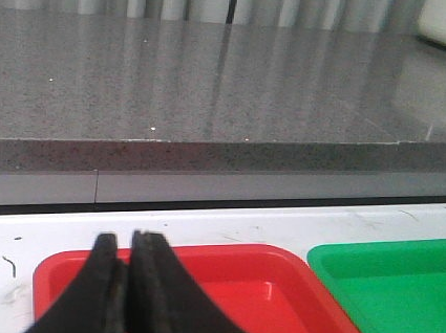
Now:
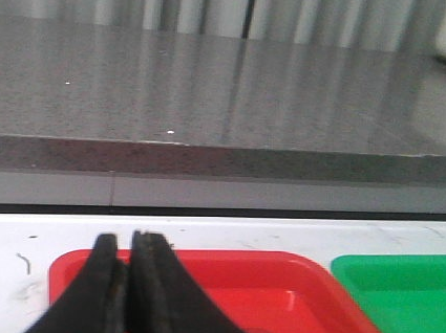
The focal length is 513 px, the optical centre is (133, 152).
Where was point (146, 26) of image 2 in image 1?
[130, 14]
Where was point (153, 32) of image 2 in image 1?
[138, 21]
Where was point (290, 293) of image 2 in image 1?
[268, 285]
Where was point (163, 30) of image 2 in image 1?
[147, 18]
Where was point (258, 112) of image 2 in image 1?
[240, 104]
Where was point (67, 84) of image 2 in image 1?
[51, 81]
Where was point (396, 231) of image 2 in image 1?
[374, 218]
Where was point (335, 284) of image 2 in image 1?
[311, 274]
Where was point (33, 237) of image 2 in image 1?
[17, 238]
